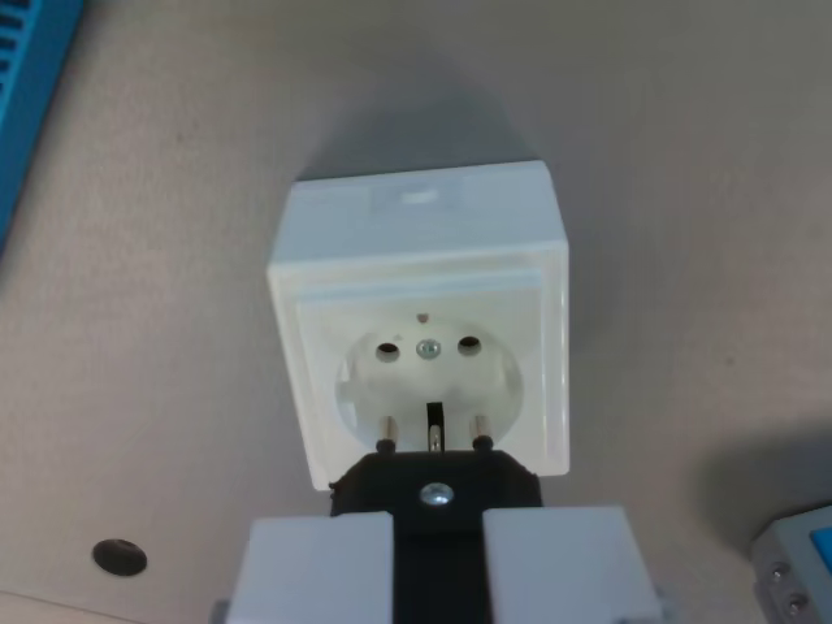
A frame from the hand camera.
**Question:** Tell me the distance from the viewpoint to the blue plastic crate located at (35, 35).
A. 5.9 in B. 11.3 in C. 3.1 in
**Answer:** A.

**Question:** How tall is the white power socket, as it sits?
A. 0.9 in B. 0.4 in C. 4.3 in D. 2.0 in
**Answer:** D.

